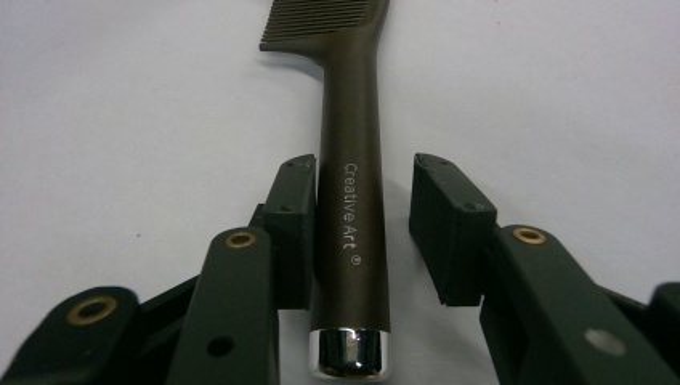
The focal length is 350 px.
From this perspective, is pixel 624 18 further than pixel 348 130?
Yes

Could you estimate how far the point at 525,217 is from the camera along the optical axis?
0.107m

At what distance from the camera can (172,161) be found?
0.393ft

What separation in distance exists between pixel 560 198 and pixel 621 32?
0.089m

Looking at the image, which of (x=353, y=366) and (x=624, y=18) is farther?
(x=624, y=18)

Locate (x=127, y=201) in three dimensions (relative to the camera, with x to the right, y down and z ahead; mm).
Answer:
(-69, 3, 113)

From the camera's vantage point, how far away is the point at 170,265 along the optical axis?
10.3 cm

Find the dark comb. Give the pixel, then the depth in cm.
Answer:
[350, 161], 9.1 cm

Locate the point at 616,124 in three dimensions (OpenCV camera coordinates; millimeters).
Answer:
(98, -24, 123)

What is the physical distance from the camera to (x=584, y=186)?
11.2cm

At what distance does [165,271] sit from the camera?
0.102 metres

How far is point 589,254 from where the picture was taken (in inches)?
3.99

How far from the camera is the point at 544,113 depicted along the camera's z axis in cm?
12.6

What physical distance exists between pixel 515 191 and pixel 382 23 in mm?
80

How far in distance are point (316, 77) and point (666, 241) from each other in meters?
0.126

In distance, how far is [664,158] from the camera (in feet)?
0.380

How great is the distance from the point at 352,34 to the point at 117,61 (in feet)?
0.320

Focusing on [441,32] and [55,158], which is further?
[441,32]
